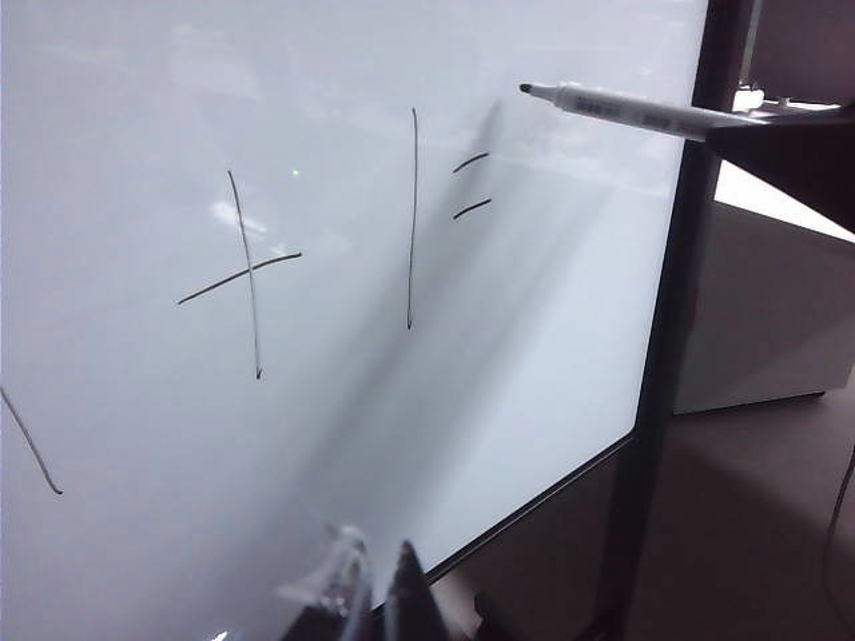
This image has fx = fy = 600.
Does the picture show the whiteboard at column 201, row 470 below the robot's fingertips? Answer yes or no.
No.
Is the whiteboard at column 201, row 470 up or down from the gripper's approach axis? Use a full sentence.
In the gripper's own frame, the vertical direction toward the whiteboard at column 201, row 470 is down.
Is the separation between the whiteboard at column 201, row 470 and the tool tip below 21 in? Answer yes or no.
Yes
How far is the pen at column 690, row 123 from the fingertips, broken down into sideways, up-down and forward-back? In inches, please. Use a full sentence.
For the jaws to reach the pen at column 690, row 123, they need to travel 5.2 in right, 0.7 in up and 9.8 in forward.
